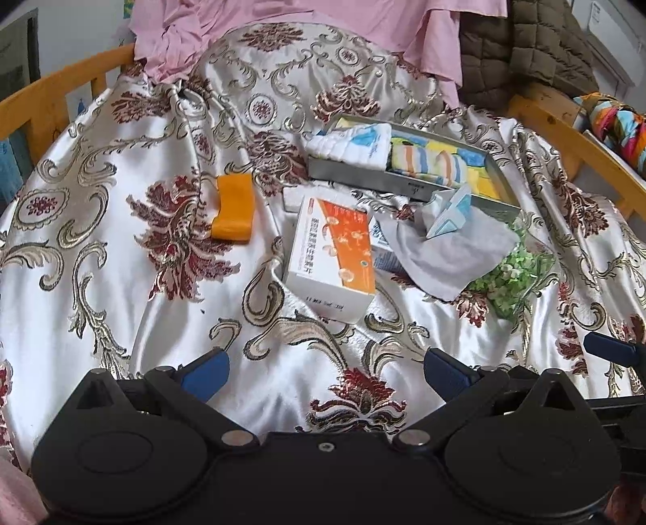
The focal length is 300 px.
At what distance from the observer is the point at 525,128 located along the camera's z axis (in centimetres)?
55.9

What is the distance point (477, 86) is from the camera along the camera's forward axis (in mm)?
691

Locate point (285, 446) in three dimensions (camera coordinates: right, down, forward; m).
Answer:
(-0.009, 0.037, 0.058)

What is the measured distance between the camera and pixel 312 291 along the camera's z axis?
0.247 m

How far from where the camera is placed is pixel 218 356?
0.123 metres

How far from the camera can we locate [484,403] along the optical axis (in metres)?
0.072

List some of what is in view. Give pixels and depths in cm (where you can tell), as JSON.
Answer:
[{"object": "grey tray", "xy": [376, 180], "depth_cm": 42.8}, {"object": "orange band", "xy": [234, 208]}, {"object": "striped yellow towel", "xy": [440, 164], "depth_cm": 43.1}, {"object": "orange-and-white box", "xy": [331, 255], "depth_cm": 26.7}, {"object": "blue face mask", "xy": [450, 212], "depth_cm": 31.0}, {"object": "white-and-blue folded towel", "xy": [355, 143], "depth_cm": 42.3}]

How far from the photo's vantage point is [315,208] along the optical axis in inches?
12.20

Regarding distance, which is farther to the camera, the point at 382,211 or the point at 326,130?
the point at 326,130

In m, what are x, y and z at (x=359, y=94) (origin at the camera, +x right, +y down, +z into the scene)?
(0.075, -0.421, 0.596)

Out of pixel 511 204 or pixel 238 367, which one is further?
pixel 511 204

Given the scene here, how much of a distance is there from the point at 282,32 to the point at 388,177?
542 mm

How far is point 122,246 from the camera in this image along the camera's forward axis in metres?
0.210

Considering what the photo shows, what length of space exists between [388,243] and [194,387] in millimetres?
278

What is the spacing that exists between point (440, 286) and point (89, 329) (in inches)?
13.23

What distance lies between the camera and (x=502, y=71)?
0.620 m

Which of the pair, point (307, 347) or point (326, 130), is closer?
point (307, 347)

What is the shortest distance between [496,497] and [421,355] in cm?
23.7
